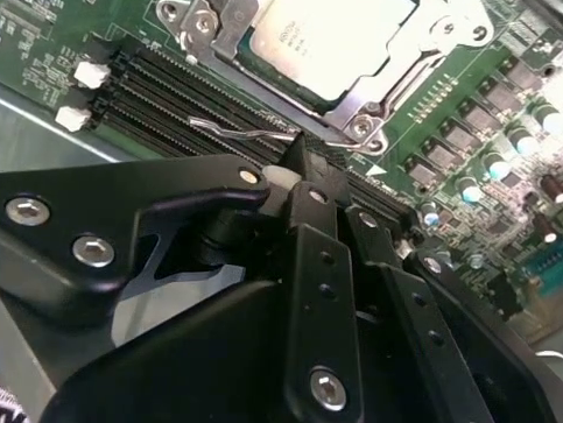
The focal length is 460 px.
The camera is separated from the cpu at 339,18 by 6.0 inches.
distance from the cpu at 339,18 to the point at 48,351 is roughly 5.2 inches
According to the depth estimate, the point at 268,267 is 4.2 inches from the camera.
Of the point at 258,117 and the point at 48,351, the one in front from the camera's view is the point at 48,351.
